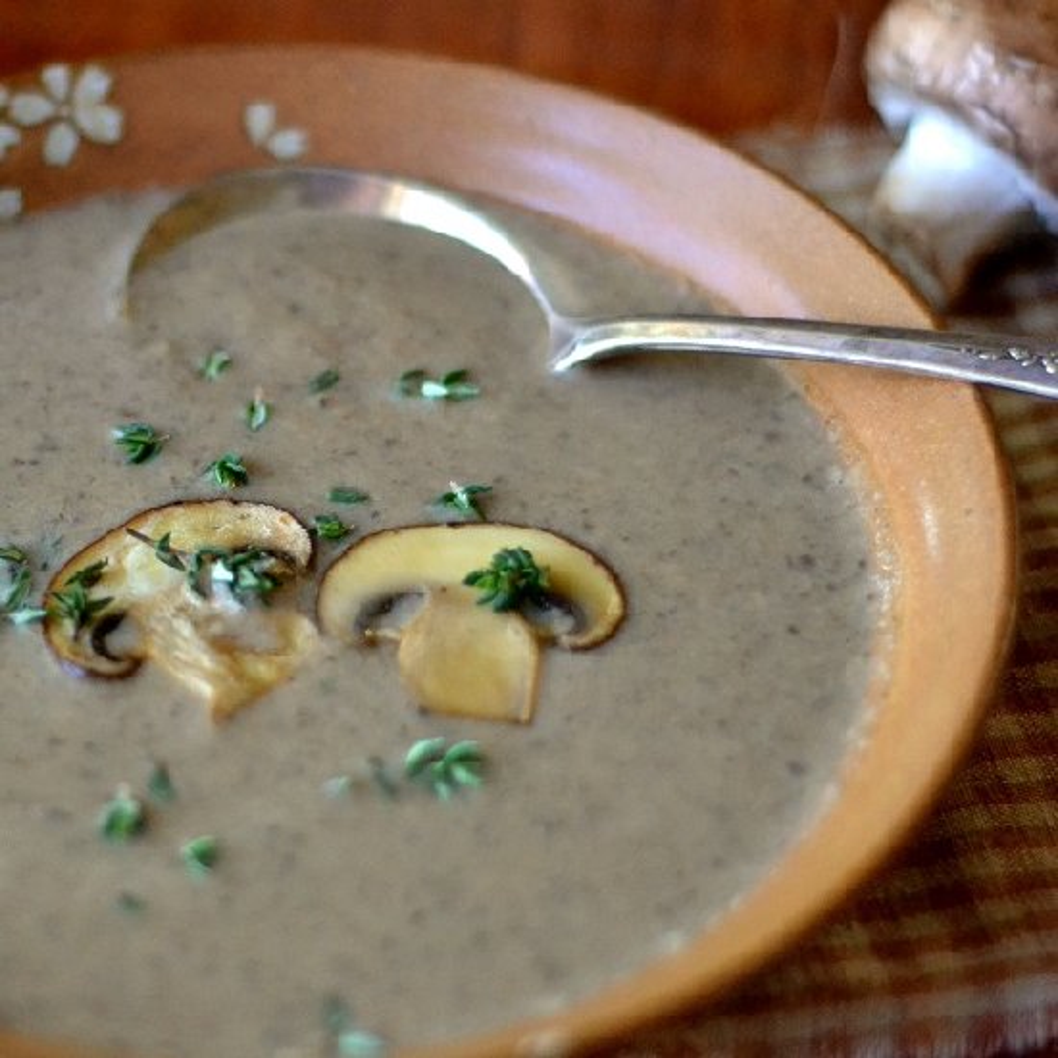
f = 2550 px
Query: What's the range from the camera to the sliced mushroom @ [456, 616]?
Result: 12 inches
Query: The point at [958, 728] — depth?
Result: 12 inches
Query: How far does the mushroom stem @ [949, 204] lie from the point of view of this shot?
Result: 15 inches
Query: Which is farther away in this picture, the point at [1024, 903] or the point at [1037, 437]?
Result: The point at [1037, 437]
